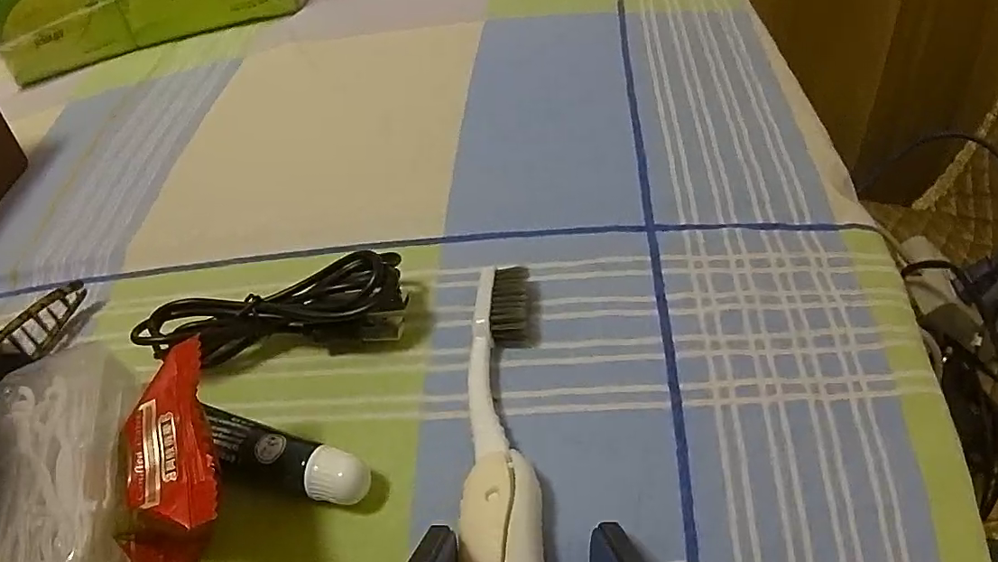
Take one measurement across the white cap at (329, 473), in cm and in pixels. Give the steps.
Actual size ≈ 1.8 cm
Edges: (305, 469), (370, 482)
Size in pixels = sqrt((370 - 305)^2 + (482 - 469)^2) = 66 px
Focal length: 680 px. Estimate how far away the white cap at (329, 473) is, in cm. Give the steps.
Distance from the camera = focal length * actual size / size in pixels = 680 * 1.8 / 66 = 18.5 cm
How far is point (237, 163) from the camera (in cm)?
28.5
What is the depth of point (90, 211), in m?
0.281
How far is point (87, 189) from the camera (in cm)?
29.4
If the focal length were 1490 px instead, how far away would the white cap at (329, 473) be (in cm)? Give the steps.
Distance from the camera = focal length * actual size / size in pixels = 1490 * 1.8 / 66 = 40.6 cm
